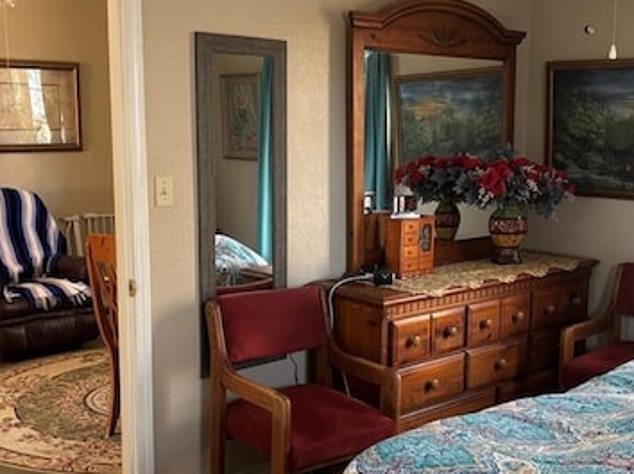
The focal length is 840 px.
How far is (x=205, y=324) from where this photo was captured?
340cm

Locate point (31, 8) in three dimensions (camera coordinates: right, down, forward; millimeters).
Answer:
(-2154, -1731, 6519)

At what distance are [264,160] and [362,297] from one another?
71 centimetres

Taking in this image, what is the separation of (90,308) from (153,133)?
2868 millimetres

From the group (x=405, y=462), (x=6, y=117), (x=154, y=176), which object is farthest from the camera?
(x=6, y=117)

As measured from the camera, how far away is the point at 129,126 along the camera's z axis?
312 cm

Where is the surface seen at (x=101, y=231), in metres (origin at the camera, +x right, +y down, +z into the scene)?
(-1.75, -0.04, 6.93)

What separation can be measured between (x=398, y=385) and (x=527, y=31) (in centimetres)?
230

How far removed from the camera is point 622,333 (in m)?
4.34

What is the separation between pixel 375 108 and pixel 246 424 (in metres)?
1.57

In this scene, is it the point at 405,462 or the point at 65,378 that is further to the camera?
the point at 65,378

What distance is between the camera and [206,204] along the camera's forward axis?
10.9 ft

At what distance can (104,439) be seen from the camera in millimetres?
4198

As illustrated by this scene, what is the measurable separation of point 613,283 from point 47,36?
183 inches

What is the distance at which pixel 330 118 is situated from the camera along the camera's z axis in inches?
148

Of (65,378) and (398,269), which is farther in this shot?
(65,378)

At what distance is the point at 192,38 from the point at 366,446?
1.69 meters

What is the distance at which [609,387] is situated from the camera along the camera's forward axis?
2.54 meters

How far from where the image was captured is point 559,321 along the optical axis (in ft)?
14.0

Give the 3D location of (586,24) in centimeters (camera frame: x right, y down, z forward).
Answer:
(141, -111, 436)

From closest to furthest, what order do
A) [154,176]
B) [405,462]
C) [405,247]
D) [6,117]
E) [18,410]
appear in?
[405,462], [154,176], [405,247], [18,410], [6,117]

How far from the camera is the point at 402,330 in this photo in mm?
3478

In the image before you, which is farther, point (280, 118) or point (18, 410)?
point (18, 410)
